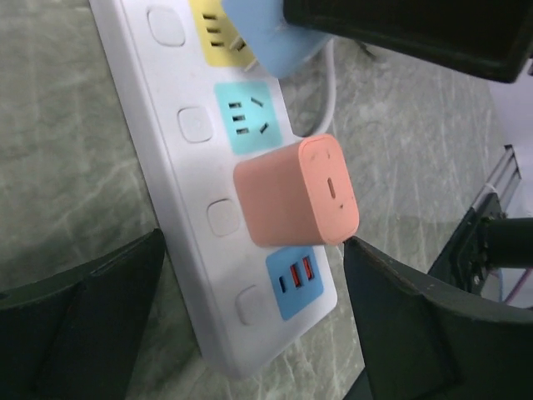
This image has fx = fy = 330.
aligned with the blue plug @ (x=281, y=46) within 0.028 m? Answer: no
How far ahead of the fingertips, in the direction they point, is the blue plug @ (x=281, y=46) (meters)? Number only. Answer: 0.049
